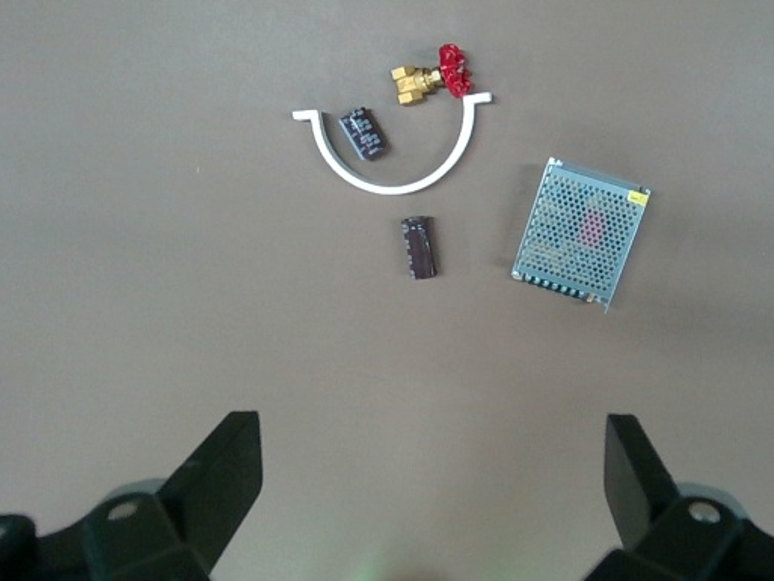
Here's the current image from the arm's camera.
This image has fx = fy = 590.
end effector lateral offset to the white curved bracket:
right by 1.3 cm
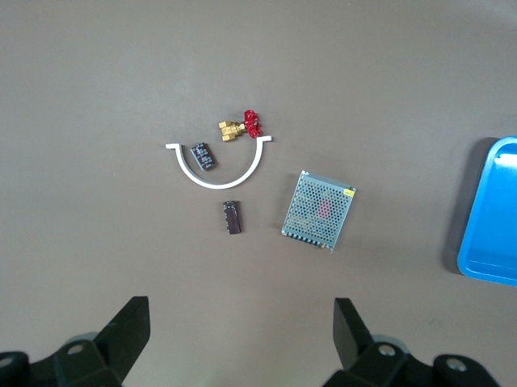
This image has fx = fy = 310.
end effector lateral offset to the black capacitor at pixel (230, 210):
left by 4.8 cm
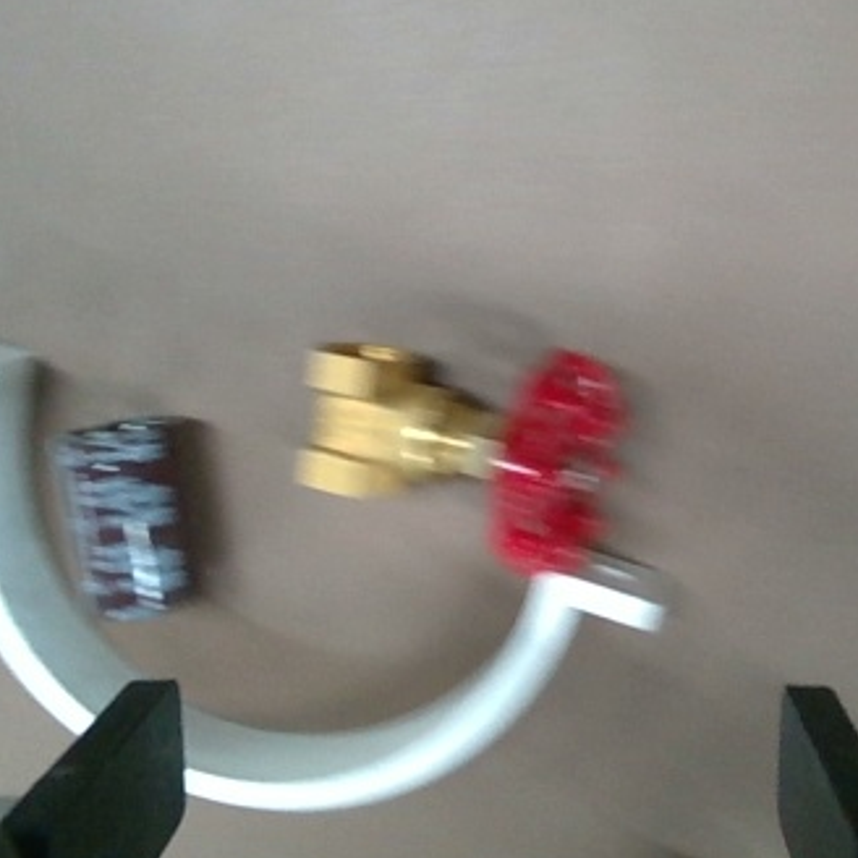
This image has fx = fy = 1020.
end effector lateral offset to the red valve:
right by 1.3 cm
